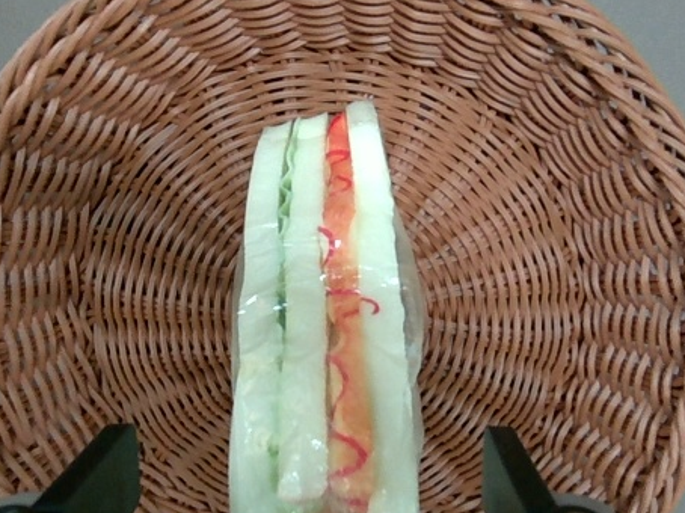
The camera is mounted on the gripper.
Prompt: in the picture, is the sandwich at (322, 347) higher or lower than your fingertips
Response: higher

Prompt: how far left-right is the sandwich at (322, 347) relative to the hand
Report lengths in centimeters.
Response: 0.2 to the right

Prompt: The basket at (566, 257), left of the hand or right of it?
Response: right

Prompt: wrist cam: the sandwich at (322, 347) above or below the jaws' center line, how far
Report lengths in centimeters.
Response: 2.5 up

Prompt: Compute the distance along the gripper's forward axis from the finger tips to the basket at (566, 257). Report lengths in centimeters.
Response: 9.3

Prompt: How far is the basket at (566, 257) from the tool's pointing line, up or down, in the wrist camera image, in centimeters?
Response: 3.3 up

